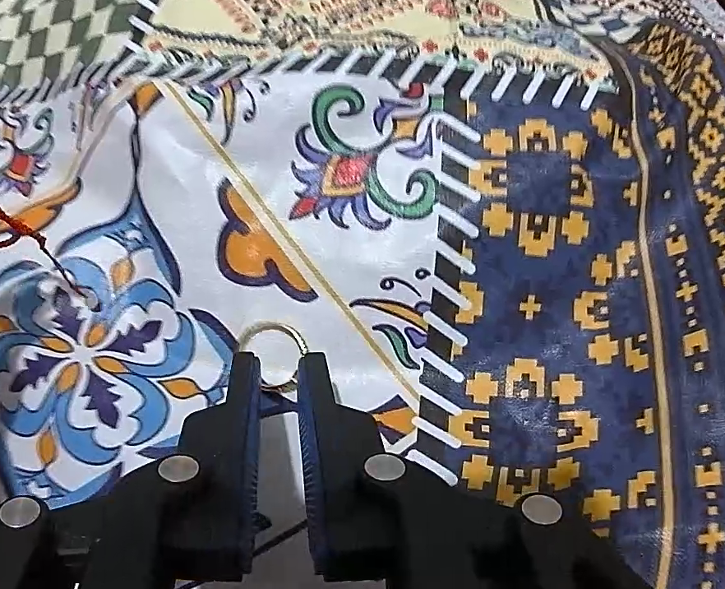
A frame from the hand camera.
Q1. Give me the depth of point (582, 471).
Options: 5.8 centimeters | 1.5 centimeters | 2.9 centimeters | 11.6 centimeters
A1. 11.6 centimeters

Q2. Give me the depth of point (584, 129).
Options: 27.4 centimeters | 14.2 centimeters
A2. 14.2 centimeters

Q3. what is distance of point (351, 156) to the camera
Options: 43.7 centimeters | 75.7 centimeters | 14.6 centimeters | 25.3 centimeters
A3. 14.6 centimeters

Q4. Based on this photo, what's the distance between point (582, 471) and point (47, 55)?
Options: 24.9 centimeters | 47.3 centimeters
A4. 24.9 centimeters

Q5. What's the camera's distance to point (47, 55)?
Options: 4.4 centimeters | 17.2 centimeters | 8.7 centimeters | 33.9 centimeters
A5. 17.2 centimeters

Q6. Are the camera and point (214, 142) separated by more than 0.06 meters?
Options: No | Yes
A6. Yes

